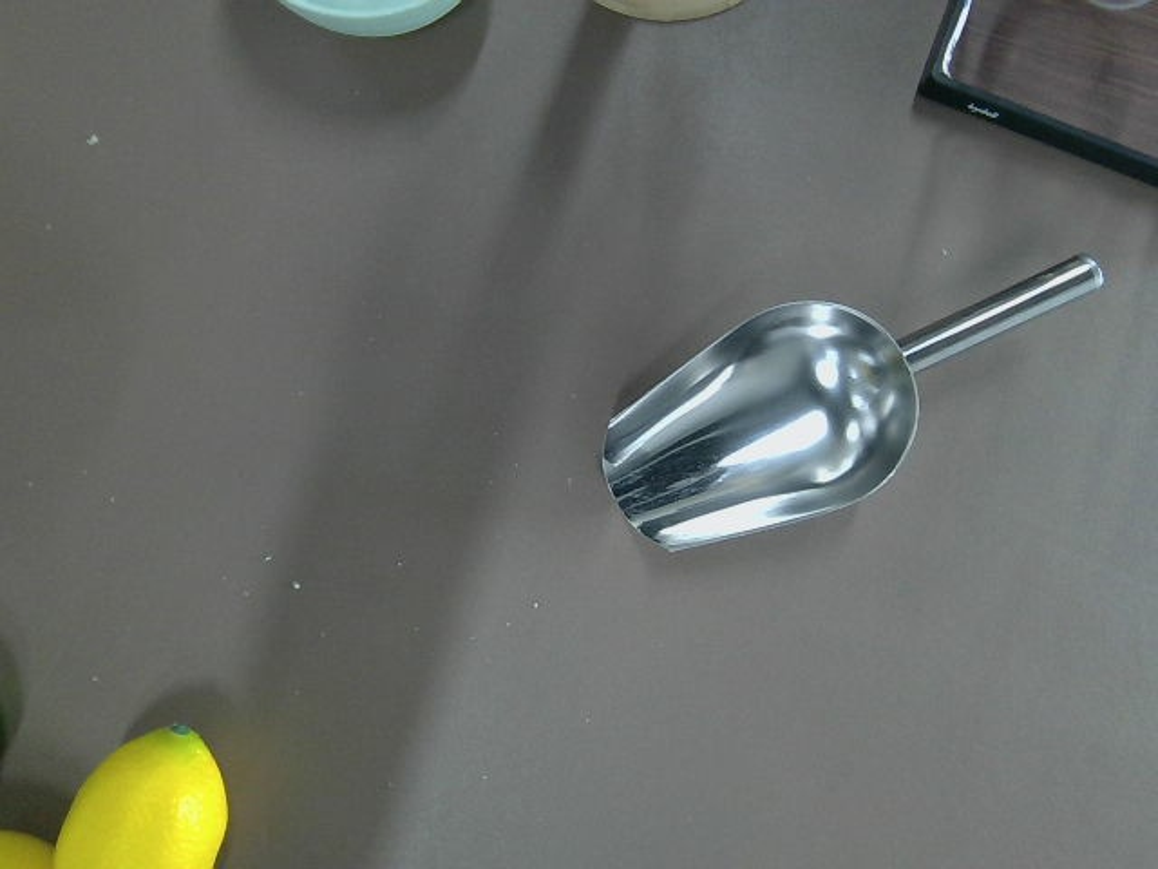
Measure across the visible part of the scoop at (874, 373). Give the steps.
Actual span ~ 24.4 cm
Edges: (618, 502), (1097, 263)
Span in pixels = sqrt((1097 - 618)**2 + (502 - 263)**2) = 535 px
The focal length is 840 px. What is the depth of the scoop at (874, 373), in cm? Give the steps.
Depth = focal length * actual span / span in pixels = 840 * 24.4 / 535 = 38.3 cm
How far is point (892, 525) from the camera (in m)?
0.420
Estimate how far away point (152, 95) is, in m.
0.423
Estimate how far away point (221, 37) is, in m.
0.426
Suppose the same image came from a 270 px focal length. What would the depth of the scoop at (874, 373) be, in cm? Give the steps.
Depth = focal length * actual span / span in pixels = 270 * 24.4 / 535 = 12.3 cm
